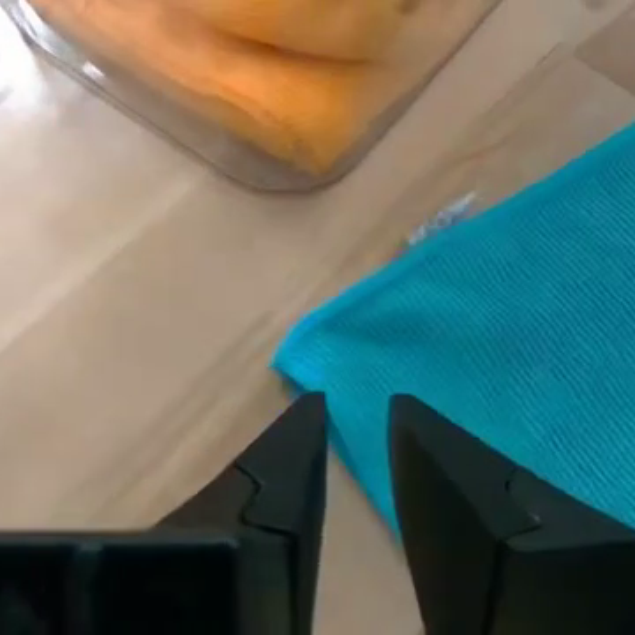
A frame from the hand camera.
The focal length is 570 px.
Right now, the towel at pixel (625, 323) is 97 mm from the gripper tips.
